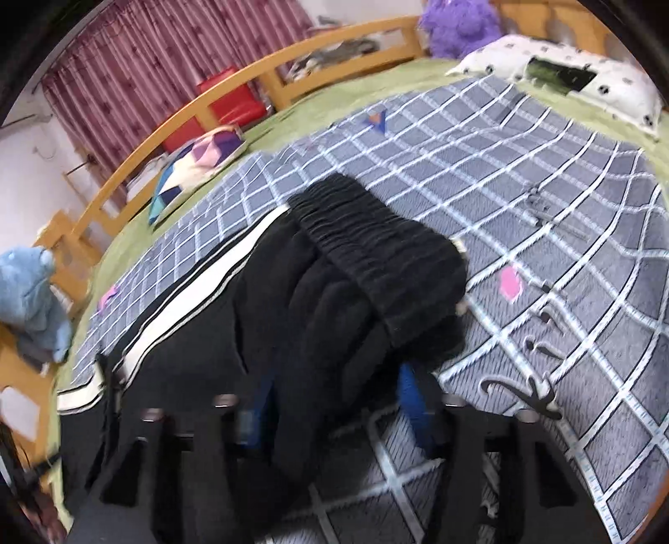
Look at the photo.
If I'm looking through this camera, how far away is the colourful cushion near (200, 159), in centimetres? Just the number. 56.8
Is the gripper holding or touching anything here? Its jaws are right at the black garment with white stripes, but it's unclear whether they are gripping it.
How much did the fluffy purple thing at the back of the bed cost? I can't tell its price from the photo.
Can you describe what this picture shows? A bed with a wooden frame and a grey checked cover has a black garment with white stripes lying on it, with pillows, a fluffy purple item and a patterned curtain behind, and black gripper parts at the bottom.
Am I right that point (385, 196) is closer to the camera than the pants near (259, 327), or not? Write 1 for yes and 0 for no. 0
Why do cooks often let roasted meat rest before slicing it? Resting helps the meat hold on to more of its juices when it is cut.
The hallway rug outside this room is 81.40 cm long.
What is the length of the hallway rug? 81.40 cm
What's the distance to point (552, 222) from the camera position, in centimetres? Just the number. 13.8
